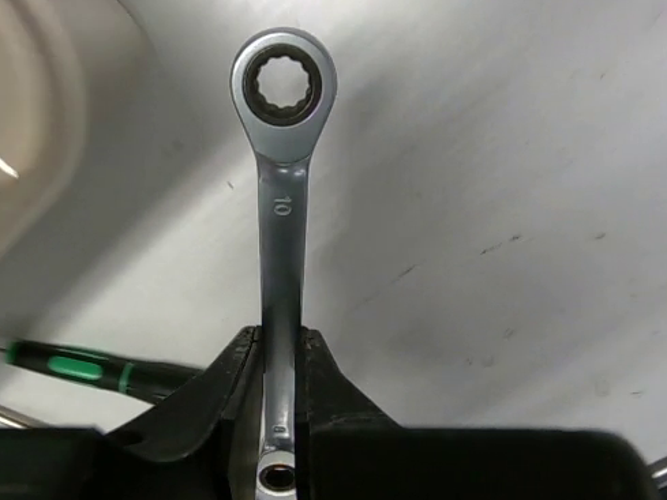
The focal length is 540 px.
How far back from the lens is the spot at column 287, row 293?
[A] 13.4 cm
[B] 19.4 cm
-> A
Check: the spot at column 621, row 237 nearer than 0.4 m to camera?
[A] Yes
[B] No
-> A
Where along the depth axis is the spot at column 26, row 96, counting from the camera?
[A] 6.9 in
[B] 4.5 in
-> A
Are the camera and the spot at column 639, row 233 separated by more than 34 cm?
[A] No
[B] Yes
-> A
